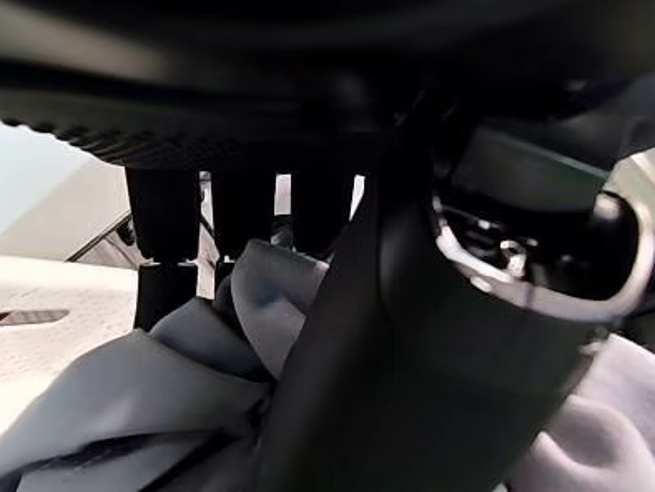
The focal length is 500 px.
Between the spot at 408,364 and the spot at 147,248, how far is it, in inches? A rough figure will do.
4 inches.
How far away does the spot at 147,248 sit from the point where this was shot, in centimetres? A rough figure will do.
14 centimetres.
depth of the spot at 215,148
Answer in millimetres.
87 millimetres.
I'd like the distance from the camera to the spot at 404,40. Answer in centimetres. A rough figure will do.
5 centimetres.
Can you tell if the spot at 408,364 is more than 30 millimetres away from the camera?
Yep.
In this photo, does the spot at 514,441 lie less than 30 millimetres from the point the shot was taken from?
Nope.
